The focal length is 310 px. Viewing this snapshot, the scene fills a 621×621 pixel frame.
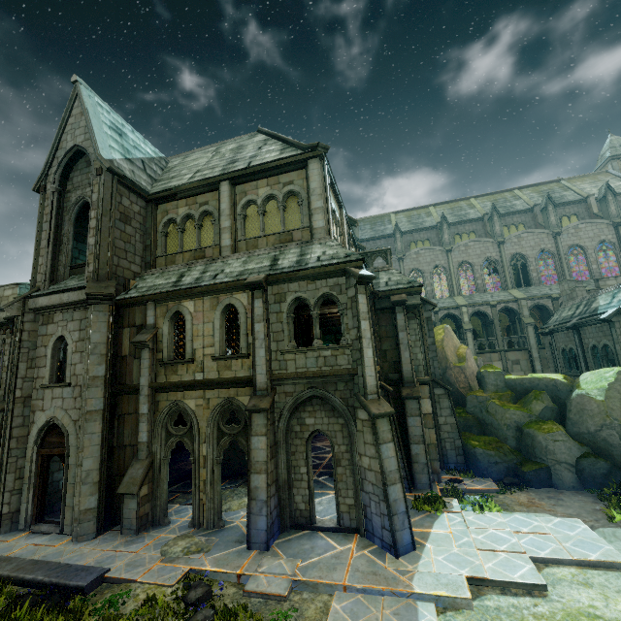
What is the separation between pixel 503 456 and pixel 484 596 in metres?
7.87

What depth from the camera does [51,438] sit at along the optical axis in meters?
12.0

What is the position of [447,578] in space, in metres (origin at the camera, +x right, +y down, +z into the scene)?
(3.18, 6.22, 7.20)

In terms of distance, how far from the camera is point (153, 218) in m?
15.1

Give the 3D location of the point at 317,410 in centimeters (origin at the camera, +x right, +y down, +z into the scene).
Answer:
(24, 337, 1041)

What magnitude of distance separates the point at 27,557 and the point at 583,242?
168 ft

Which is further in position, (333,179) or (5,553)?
(333,179)

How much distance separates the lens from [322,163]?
13062 mm

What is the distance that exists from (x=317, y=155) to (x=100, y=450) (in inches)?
552

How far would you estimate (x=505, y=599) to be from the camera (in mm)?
6750

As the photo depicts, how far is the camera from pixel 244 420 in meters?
10.8

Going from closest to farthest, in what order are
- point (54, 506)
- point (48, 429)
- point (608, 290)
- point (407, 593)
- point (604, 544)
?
point (407, 593)
point (604, 544)
point (48, 429)
point (54, 506)
point (608, 290)

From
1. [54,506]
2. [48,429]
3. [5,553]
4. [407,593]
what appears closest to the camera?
[407,593]

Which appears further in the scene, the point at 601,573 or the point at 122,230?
the point at 122,230

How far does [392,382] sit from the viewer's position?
14.2 meters

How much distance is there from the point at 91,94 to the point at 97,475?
1707cm

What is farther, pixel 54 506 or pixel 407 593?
pixel 54 506

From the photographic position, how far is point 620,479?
11102 mm

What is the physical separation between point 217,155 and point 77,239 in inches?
336

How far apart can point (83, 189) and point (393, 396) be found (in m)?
17.0

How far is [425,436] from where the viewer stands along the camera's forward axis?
12.9 m

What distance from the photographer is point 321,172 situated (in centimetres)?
1298

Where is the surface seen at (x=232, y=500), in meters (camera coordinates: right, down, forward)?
(-3.10, 7.52, 12.30)
